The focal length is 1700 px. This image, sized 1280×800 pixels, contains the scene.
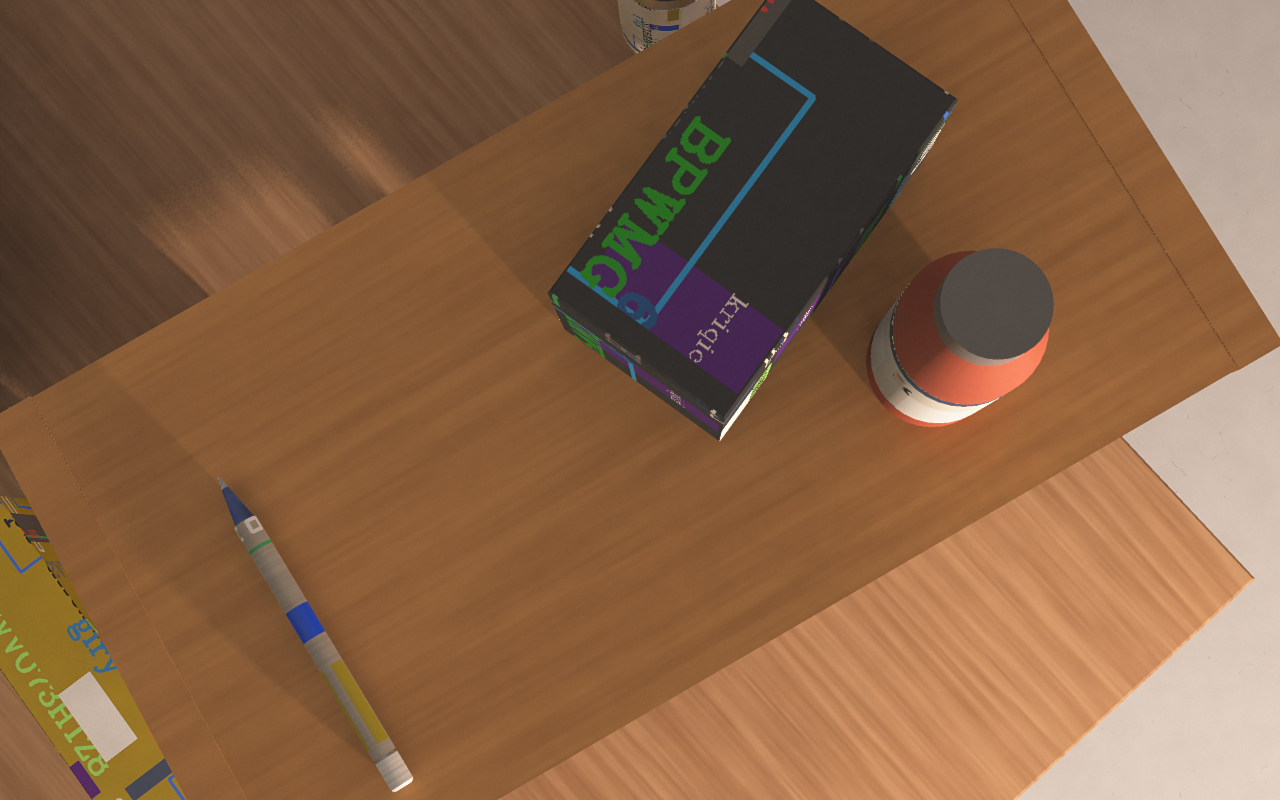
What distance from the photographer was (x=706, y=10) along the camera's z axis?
43.56 inches

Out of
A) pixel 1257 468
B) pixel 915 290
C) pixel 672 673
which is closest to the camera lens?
pixel 915 290

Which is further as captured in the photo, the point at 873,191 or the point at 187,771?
the point at 187,771

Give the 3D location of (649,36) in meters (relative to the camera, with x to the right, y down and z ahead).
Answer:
(0.006, -0.241, 1.126)

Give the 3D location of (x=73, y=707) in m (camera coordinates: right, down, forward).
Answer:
(-0.285, 0.155, 0.856)

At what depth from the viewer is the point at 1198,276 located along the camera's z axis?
573 millimetres

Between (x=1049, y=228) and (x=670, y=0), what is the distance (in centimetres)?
53.7

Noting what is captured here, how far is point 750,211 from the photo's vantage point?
50.4 cm

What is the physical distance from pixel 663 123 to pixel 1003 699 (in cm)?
66.5

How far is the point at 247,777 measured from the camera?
56.4cm

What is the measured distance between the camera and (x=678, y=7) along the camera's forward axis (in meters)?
1.07

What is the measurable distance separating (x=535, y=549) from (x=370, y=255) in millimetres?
115

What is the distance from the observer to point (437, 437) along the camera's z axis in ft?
1.88

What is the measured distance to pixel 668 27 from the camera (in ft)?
3.61

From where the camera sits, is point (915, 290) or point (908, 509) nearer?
point (915, 290)

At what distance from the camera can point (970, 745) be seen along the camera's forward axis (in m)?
1.13

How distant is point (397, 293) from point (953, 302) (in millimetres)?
210
